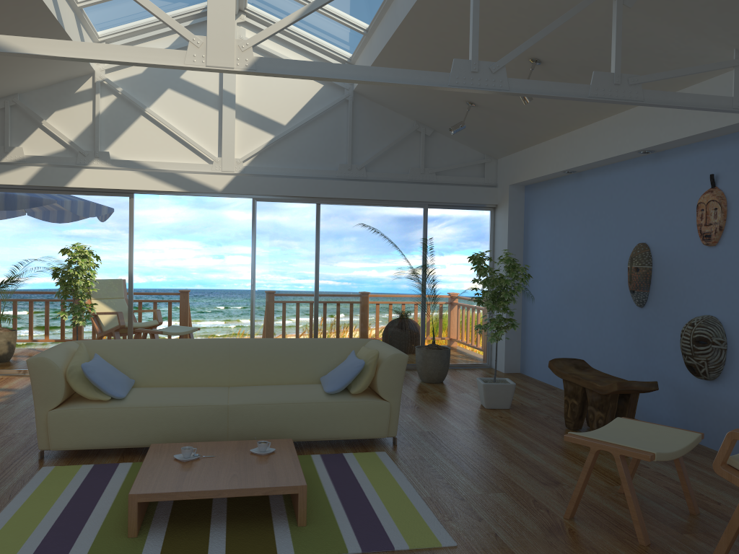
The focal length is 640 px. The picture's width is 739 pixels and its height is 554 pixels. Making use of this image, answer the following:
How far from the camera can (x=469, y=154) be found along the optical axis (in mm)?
7765

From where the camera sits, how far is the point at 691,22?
3.82m

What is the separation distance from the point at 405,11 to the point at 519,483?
3.69 metres

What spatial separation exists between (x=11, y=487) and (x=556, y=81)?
4750 mm

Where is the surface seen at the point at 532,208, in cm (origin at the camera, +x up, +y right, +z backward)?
(78, 186, -729)

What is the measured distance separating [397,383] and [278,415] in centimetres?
83

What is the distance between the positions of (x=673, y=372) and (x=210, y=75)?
553 centimetres

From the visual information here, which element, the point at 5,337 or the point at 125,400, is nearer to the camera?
the point at 125,400

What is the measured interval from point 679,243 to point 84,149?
5.88 metres

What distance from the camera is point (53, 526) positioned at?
2968 millimetres

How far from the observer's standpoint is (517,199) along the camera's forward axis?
7482mm

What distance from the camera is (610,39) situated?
4315 mm

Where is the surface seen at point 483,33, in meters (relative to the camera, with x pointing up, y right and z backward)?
(1.87, 0.88, -4.92)

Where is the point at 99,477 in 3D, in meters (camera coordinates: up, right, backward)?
(-1.14, -1.53, -3.64)

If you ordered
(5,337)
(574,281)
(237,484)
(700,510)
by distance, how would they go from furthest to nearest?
1. (5,337)
2. (574,281)
3. (700,510)
4. (237,484)

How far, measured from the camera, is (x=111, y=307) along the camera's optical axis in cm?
699

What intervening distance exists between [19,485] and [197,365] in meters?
1.45

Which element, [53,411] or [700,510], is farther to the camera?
[53,411]

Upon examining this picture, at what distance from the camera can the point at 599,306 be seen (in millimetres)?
5935

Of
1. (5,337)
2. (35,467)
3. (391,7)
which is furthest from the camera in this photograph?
(5,337)

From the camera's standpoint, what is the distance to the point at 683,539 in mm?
3001

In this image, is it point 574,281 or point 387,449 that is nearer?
point 387,449

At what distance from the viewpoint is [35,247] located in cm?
681
